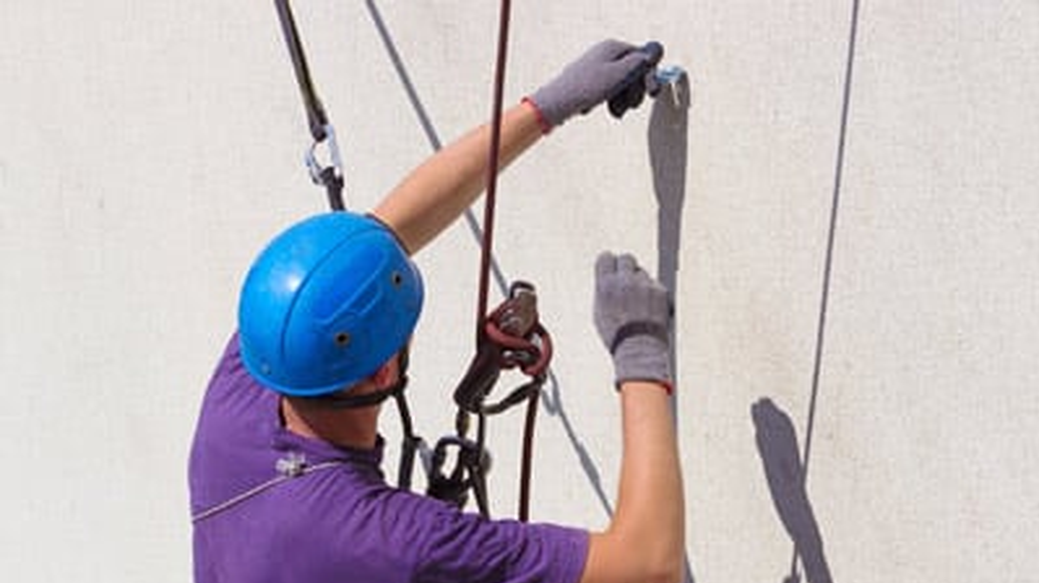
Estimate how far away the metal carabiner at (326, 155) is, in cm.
461.7
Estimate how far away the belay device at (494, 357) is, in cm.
401.8
